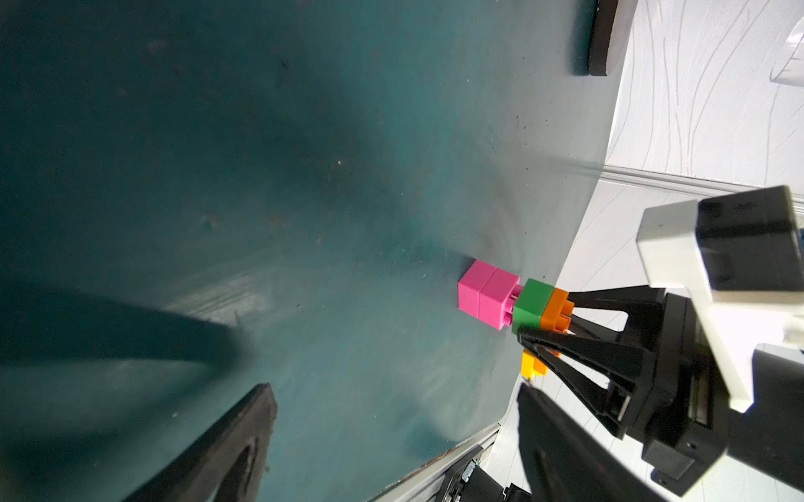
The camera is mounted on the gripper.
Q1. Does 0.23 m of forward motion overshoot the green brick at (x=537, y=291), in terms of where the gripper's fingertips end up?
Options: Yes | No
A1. Yes

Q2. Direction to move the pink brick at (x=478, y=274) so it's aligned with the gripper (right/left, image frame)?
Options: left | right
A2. left

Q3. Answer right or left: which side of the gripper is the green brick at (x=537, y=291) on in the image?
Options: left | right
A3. right

